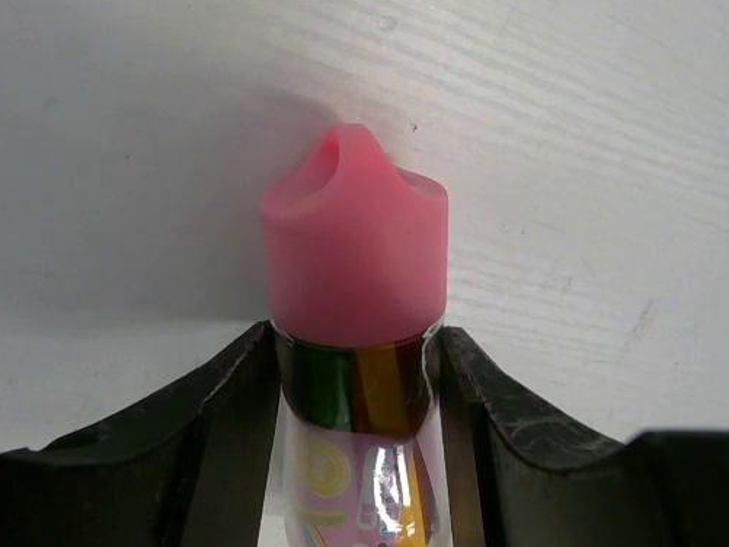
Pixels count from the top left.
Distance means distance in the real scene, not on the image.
| Euclidean the spot at (242, 13)–the spot at (184, 346) | 8.5cm. |
| depth order the spot at (242, 13) vs the spot at (703, 416) - farther | The spot at (703, 416). |
| the spot at (355, 34) or the spot at (667, 277) farther away | The spot at (667, 277). |
